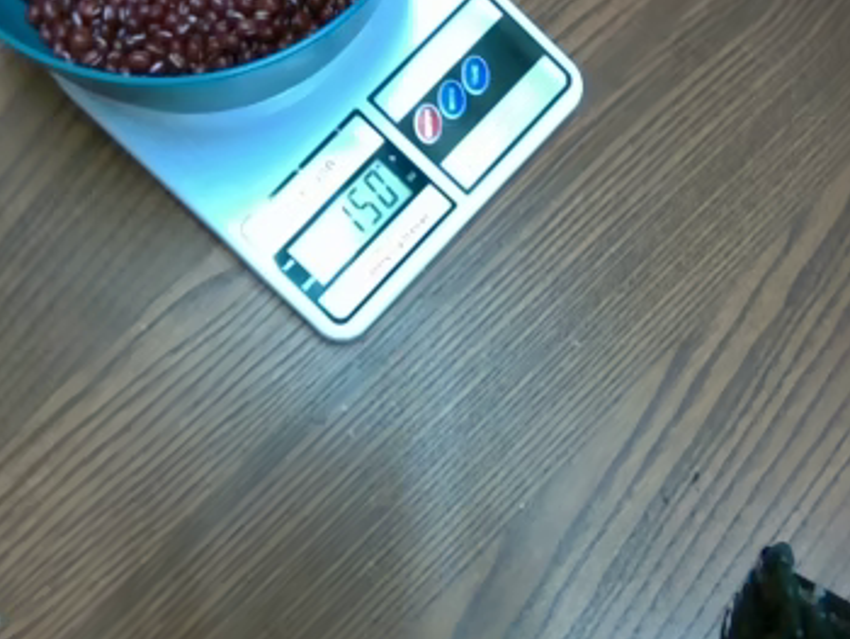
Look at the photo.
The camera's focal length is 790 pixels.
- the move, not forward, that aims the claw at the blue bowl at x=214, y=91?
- Left: 4.8 centimetres; up: 2.8 centimetres
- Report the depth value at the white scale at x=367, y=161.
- About 31.3 centimetres
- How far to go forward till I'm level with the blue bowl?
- About 18.5 centimetres
